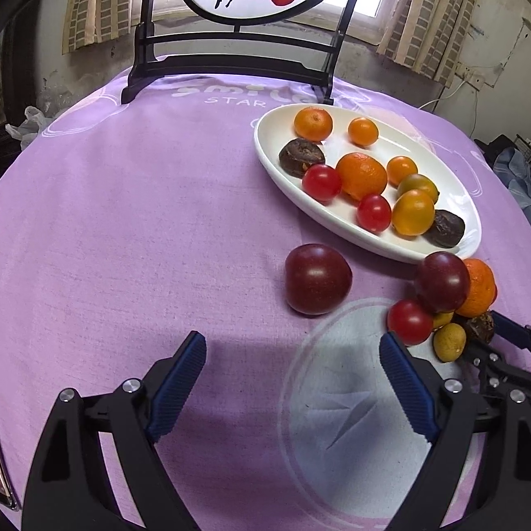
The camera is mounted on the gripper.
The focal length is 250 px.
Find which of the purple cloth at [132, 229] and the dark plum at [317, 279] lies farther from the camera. the purple cloth
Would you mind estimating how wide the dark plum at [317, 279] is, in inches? approx. 1.5 in
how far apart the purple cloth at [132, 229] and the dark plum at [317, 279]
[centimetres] approx. 13.7 cm
